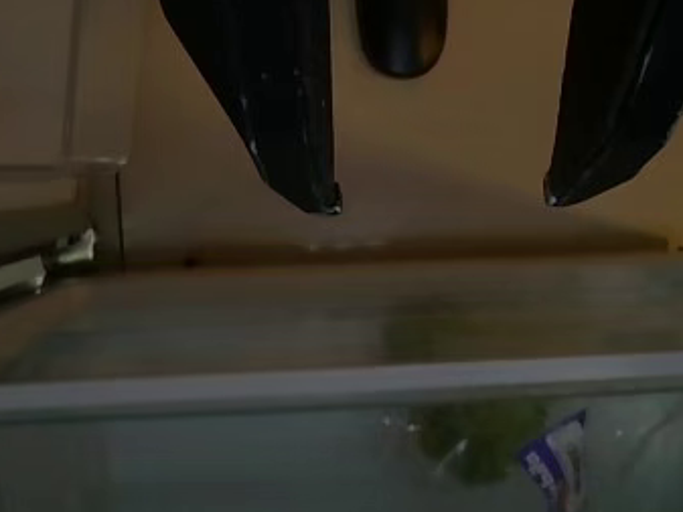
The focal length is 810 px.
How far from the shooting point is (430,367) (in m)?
0.389

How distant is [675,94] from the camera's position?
0.081 m

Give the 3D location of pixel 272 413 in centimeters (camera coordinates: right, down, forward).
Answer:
(-3.4, 7.7, 38.9)

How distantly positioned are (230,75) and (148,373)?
32.5 cm

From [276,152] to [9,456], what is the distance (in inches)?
14.38

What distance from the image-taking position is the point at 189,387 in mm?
378

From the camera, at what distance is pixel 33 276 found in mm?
567

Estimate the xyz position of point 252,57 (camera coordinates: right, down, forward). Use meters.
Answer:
(-0.009, -0.019, 0.079)

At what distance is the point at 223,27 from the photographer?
3.02 inches

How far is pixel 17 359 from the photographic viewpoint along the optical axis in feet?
1.375

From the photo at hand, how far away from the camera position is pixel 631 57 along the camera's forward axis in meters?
0.079

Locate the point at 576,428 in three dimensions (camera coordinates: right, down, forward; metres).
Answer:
(0.157, 0.115, 0.525)

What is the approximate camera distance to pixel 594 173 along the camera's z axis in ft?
0.314

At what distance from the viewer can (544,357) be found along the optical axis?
0.399 meters
